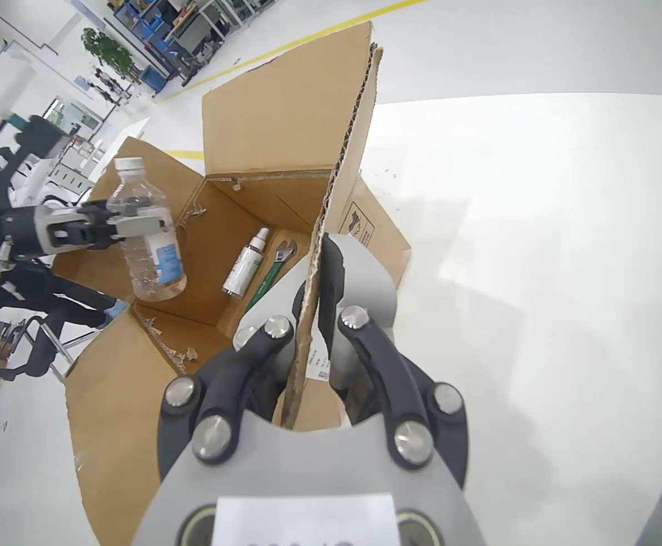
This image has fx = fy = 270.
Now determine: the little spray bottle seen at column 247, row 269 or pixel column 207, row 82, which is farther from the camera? pixel column 207, row 82
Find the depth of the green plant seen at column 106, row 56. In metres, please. 4.434 metres
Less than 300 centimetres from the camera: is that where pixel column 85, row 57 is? no
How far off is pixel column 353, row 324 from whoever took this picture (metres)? 0.082 metres
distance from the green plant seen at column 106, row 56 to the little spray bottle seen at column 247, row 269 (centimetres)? 718.3 centimetres
